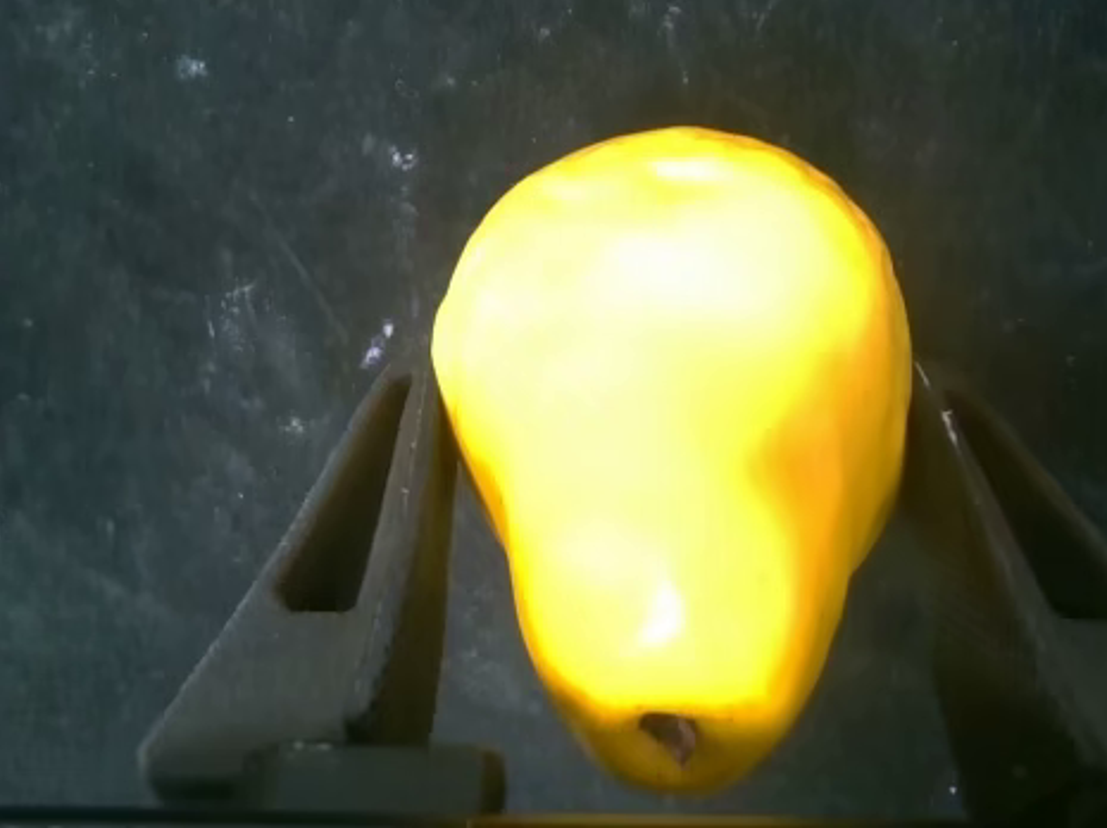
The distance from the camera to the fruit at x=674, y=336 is 91 mm.
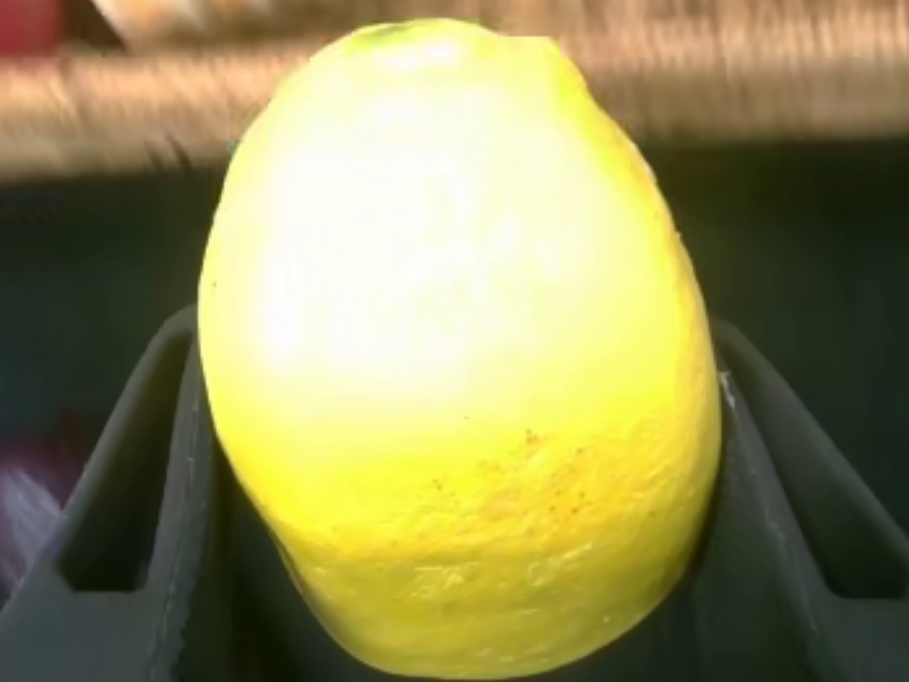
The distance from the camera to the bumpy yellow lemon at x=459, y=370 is 89 mm.
